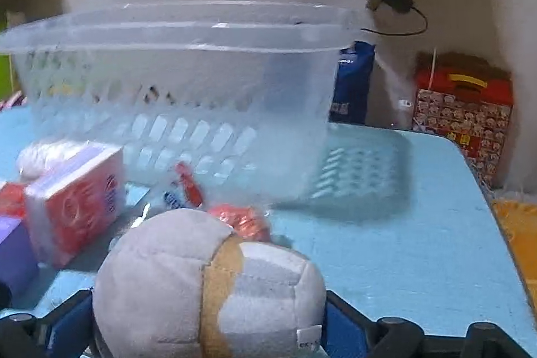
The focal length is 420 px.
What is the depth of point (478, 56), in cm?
84.8
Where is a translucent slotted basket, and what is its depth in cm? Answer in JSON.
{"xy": [225, 89], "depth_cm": 25.8}
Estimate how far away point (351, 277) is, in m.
0.233
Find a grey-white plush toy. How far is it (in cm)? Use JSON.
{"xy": [190, 303], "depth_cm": 10.7}
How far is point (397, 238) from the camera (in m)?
0.263
